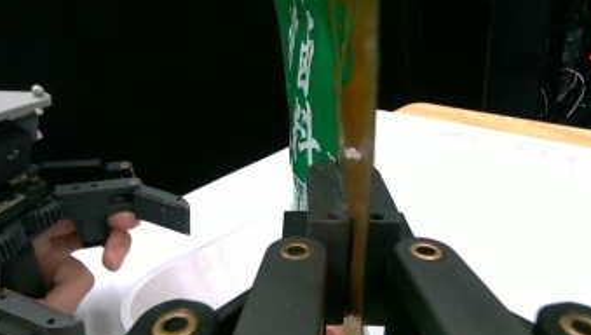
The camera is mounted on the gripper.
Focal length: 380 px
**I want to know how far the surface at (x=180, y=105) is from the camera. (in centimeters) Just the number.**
102.1

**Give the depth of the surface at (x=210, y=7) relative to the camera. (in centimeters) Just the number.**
100.3

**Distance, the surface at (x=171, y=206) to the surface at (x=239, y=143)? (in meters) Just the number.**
0.921

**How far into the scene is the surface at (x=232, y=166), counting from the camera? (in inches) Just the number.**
45.7

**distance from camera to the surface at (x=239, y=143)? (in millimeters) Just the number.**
1155

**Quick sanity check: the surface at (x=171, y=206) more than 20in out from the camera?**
no

